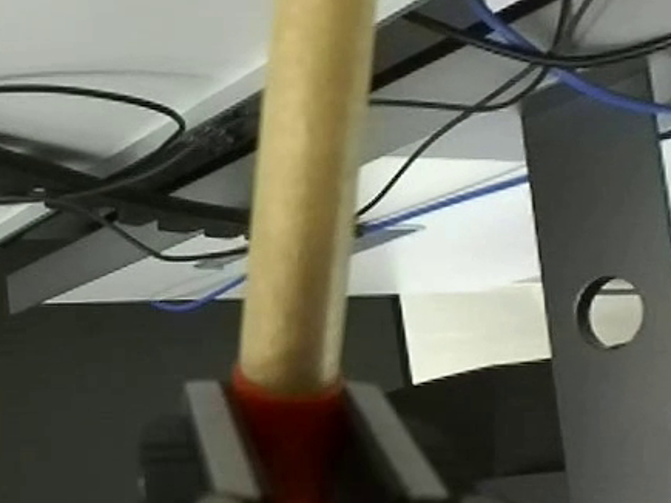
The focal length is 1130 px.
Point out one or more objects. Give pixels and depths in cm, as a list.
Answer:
- bat (321, 110): 14.8 cm

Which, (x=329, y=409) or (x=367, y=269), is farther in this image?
(x=367, y=269)

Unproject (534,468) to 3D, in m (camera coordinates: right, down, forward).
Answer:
(0.125, 0.142, 0.776)

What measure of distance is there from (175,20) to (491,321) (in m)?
1.194

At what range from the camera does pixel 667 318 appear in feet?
2.112

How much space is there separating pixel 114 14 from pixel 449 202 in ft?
1.616

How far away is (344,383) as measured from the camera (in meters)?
0.168

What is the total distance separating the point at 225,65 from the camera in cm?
54.7

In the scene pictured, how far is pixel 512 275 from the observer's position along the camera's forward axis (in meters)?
1.353

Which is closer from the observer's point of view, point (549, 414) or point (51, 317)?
point (549, 414)

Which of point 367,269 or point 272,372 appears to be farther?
point 367,269

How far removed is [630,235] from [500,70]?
0.115 meters

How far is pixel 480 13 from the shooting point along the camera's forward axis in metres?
0.616

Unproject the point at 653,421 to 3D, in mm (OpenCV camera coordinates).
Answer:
(162, 91, 643)

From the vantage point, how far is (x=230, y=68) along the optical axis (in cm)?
55.3

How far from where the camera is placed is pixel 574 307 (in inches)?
26.85

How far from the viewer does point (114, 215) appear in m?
0.706
